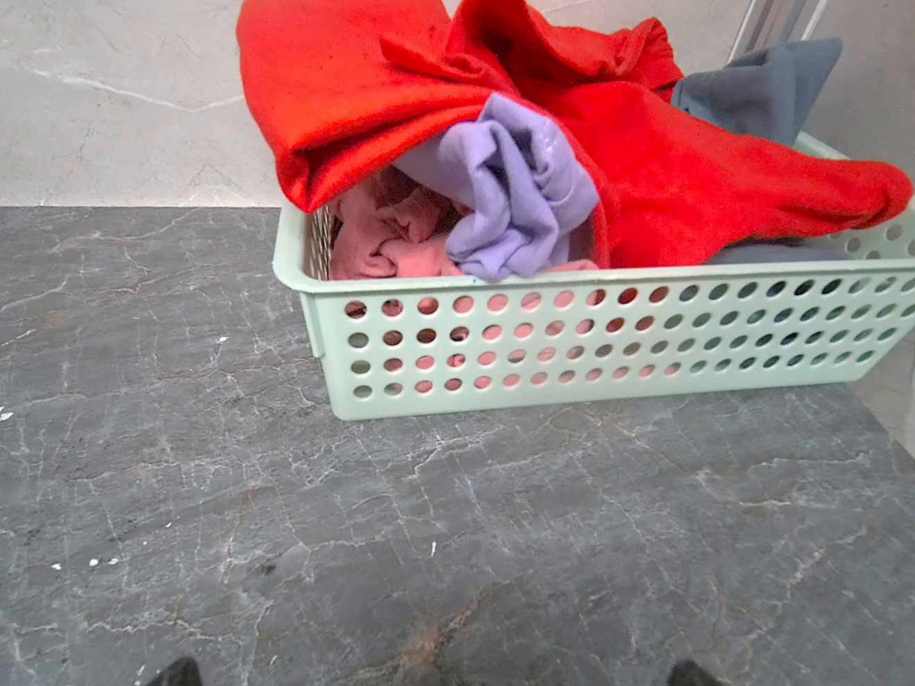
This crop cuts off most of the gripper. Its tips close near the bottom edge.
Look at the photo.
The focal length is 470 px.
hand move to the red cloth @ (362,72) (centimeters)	2.5 to the left, 11.5 up, 14.3 forward
